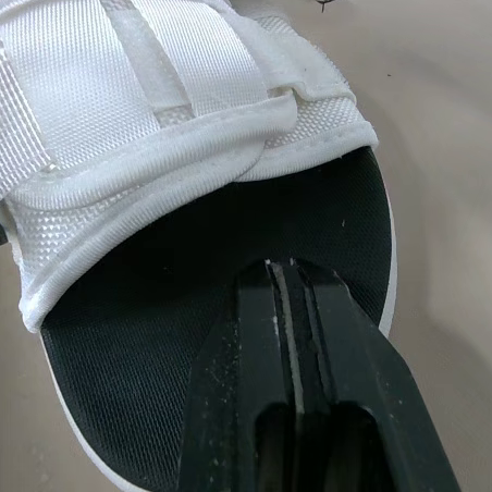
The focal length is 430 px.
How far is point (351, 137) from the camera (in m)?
0.104
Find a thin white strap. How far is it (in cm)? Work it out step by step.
Position in the image: (75, 75)
Endpoints: (27, 97), (126, 56)
Span in the image = sqrt((126 - 27)^2 + (97 - 56)^2) = 107 px
Real span ≈ 2.1 cm
Distance from the camera = focal length * real span / span in the image = 430 * 2.1 / 107 = 8.4 cm
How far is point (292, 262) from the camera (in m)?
0.078
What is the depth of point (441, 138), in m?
0.142
